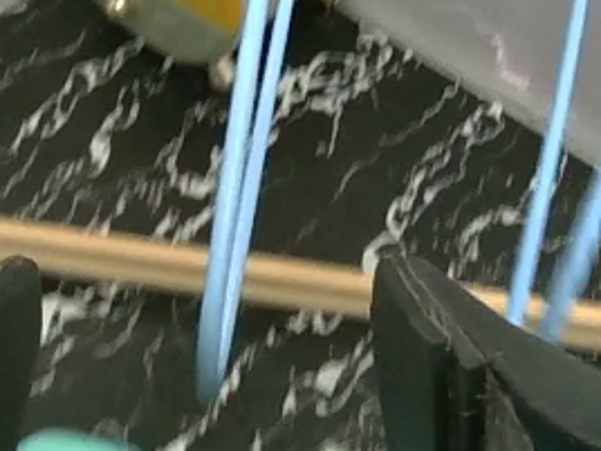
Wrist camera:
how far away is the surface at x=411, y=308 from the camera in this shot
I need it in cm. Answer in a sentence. It's about 13cm away.
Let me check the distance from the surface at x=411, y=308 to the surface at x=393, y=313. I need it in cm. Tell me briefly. 1cm or so.
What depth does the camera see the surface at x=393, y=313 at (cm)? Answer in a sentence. It's 14cm away.
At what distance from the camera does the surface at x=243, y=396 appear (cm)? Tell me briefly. Close to 55cm.
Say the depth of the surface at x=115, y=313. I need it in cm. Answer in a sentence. It's 58cm away.
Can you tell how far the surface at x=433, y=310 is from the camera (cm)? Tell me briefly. About 12cm from the camera.
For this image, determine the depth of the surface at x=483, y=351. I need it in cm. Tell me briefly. 10cm from the camera.
